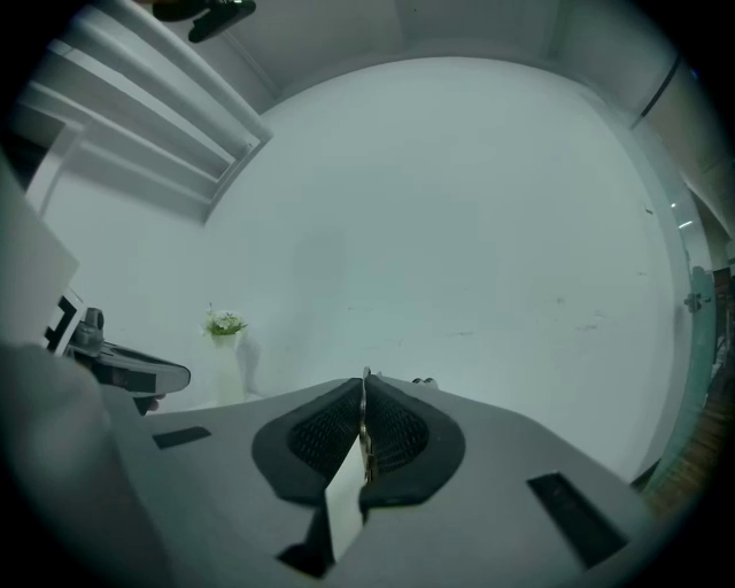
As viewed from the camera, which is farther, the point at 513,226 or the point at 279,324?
the point at 279,324

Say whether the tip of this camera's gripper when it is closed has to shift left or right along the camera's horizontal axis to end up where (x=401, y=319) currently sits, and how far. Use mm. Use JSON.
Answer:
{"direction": "right", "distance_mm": 92}

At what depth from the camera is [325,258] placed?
505 millimetres

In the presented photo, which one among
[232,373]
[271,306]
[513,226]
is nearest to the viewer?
[513,226]

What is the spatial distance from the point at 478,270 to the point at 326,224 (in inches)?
17.72

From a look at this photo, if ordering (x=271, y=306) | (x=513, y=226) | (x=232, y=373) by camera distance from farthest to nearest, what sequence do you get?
(x=271, y=306) > (x=232, y=373) > (x=513, y=226)

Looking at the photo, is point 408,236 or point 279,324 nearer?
point 408,236

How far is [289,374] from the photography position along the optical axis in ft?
1.61

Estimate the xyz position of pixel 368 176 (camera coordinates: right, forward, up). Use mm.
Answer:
(4, 499, 367)

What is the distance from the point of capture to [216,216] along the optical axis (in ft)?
2.53

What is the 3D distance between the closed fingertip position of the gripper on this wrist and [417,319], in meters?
0.33

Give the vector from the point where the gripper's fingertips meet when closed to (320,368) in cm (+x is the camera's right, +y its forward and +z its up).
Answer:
(-12.5, 35.9, -17.0)

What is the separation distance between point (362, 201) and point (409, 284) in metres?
0.29

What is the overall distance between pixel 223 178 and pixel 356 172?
1.03 metres

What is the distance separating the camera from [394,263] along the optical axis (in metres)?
0.44

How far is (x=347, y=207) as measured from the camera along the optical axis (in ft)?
1.66

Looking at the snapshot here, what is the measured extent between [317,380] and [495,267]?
56.7 cm

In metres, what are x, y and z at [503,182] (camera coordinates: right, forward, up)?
(0.393, 0.374, 0.312)

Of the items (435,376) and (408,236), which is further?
(408,236)

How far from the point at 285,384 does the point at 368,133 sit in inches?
36.86

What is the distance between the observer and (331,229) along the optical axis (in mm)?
512

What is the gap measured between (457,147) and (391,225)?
0.36m

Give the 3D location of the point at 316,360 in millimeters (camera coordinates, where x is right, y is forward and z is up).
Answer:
(-146, 473, -202)

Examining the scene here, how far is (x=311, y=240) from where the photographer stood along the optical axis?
0.53 metres

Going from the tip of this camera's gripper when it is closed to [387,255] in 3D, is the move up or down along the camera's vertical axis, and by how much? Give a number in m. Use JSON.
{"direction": "up", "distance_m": 0.145}

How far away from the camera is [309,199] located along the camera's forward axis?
556mm

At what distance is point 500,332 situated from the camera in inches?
13.61
